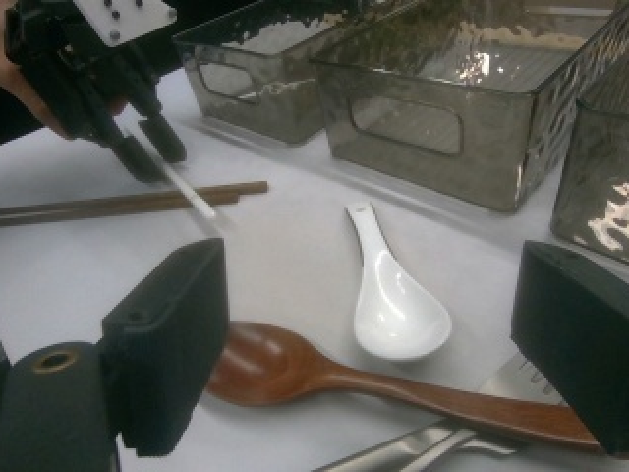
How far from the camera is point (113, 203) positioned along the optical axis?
336 mm

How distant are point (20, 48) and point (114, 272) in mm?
148

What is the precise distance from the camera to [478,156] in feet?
0.773

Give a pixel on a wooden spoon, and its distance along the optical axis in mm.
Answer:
[327, 380], 177 mm

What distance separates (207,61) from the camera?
37.7 centimetres

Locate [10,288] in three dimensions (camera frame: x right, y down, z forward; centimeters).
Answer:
(-20.0, 3.4, 28.9)

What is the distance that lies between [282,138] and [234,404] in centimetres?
23.9

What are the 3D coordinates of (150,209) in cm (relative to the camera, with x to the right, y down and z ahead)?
(-12.3, -2.0, 32.7)

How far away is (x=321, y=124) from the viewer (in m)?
0.363

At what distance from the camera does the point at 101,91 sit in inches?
12.29

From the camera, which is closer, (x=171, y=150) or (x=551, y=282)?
(x=551, y=282)

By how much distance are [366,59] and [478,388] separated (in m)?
0.268

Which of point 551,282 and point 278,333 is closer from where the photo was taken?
point 551,282

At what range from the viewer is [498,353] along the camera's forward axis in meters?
0.187

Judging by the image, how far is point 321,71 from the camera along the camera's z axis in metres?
0.284

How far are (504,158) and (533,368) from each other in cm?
11.3

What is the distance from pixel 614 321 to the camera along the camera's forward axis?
0.069 meters

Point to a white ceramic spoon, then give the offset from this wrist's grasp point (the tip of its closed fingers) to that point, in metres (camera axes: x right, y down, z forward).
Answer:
(398,305), offset (0.026, 0.026, 0.089)

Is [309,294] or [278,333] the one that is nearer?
[278,333]
